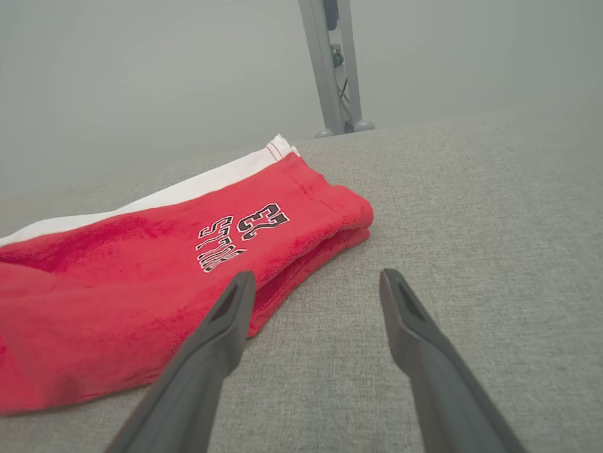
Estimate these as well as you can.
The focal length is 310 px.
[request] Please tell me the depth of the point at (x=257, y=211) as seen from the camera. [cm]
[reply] 21.8 cm
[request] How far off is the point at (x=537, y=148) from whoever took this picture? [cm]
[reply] 22.2 cm
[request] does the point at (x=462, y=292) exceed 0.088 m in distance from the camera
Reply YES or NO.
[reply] YES
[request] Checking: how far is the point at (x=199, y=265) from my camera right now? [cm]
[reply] 18.8 cm
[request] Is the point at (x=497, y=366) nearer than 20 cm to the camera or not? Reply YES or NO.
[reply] YES
